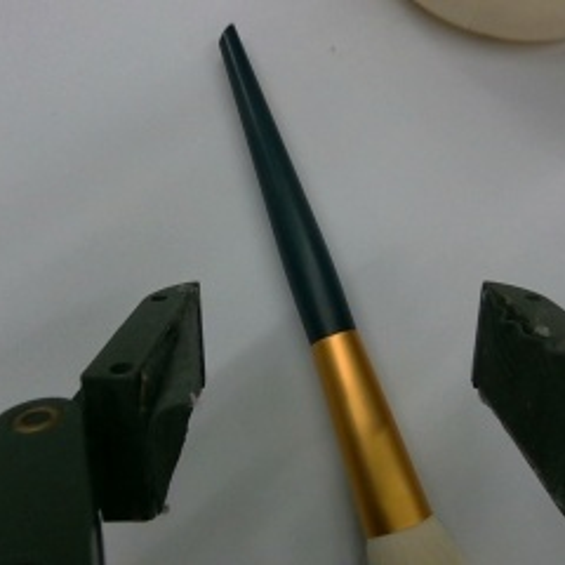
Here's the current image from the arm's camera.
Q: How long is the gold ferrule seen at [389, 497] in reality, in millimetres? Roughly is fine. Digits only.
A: 46
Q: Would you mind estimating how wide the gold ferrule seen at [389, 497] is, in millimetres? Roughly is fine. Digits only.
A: 14
